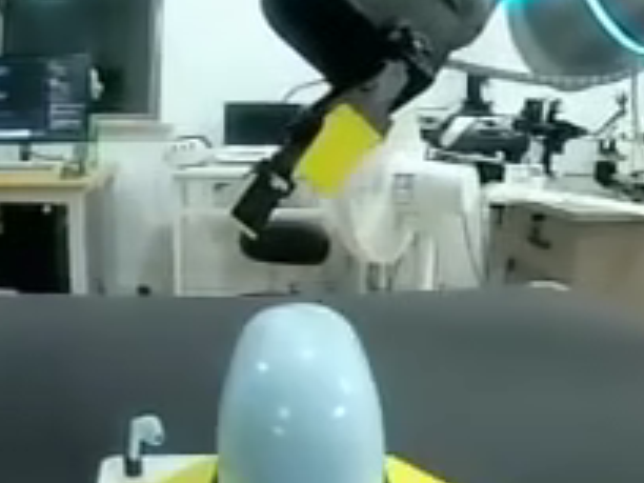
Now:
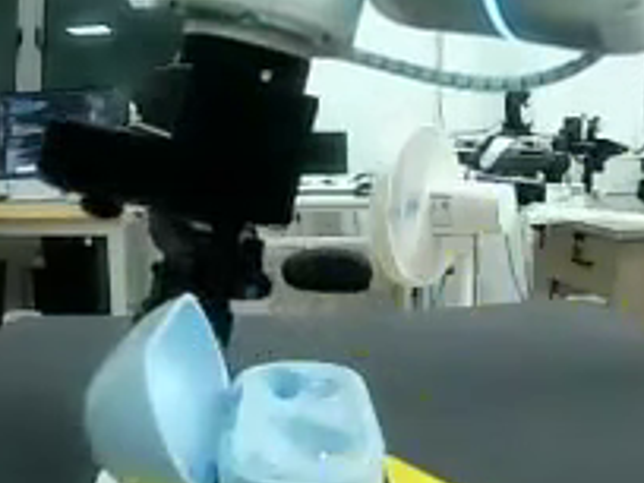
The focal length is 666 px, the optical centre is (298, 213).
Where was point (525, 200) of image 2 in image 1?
[485, 179]
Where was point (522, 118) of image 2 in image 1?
[483, 97]
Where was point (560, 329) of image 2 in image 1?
[533, 319]
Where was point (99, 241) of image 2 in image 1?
[58, 209]
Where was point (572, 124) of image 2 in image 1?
[533, 106]
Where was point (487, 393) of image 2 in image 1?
[462, 380]
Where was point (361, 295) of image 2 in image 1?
[317, 267]
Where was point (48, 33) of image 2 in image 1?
out of view
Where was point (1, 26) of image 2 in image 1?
out of view
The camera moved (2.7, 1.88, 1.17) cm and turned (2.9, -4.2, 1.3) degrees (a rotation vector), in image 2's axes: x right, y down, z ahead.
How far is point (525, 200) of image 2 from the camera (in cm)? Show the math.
In image 1: (485, 179)
Lens distortion: too large to triangulate
Estimated depth ≈ 176.8 cm
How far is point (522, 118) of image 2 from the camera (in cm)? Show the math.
In image 1: (483, 97)
Lens distortion: too large to triangulate
Estimated depth ≈ 204.6 cm
